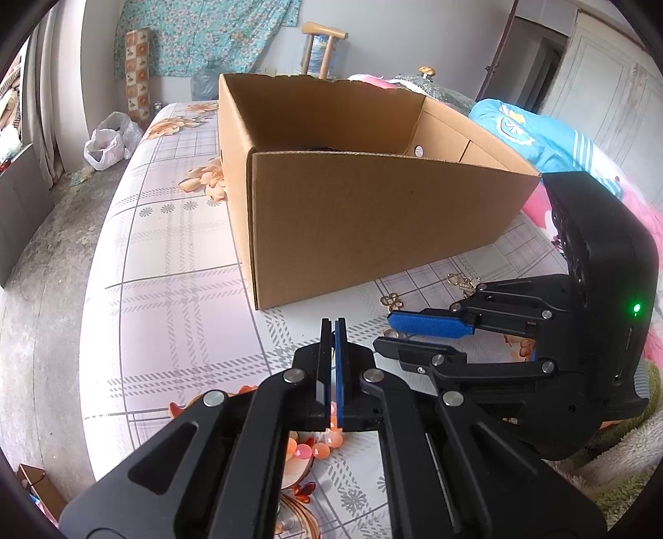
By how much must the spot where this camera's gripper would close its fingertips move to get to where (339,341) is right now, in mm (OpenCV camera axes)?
(2, -4, -32)

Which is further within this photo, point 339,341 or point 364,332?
point 364,332

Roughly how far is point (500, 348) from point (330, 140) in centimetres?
31.3

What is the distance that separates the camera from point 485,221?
211 millimetres

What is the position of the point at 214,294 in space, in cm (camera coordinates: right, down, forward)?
(-8.4, 2.1, 16.4)

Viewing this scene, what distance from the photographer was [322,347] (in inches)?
3.65

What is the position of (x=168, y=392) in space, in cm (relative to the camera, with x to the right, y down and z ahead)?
(-9.7, 7.6, 11.2)

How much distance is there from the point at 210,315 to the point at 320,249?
0.285 ft

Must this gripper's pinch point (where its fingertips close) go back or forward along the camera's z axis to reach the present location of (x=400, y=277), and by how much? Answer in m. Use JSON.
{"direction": "forward", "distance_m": 0.080}

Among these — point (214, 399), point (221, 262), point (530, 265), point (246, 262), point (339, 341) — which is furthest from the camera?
point (530, 265)

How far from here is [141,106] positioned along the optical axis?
43.10 inches

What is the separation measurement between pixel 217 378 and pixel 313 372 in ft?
0.275

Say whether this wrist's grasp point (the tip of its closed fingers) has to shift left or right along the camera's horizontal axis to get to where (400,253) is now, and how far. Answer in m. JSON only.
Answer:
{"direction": "right", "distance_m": 0.050}

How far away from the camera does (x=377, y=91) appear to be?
27.8cm

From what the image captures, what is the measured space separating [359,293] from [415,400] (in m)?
0.130

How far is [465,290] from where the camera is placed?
0.712 ft

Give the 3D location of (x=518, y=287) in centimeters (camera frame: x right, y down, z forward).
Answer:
(11.9, 1.5, 13.1)

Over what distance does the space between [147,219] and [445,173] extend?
246 millimetres

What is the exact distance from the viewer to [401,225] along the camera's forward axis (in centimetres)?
15.3

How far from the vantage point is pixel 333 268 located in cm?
16.0

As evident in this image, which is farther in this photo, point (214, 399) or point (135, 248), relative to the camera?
point (135, 248)

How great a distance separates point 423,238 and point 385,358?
3.58 inches

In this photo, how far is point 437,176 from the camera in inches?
5.03

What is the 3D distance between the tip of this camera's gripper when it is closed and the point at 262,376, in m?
0.053

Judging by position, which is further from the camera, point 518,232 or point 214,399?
point 518,232

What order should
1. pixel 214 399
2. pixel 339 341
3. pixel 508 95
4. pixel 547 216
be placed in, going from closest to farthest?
pixel 214 399 < pixel 339 341 < pixel 547 216 < pixel 508 95

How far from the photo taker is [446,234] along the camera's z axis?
0.192 m
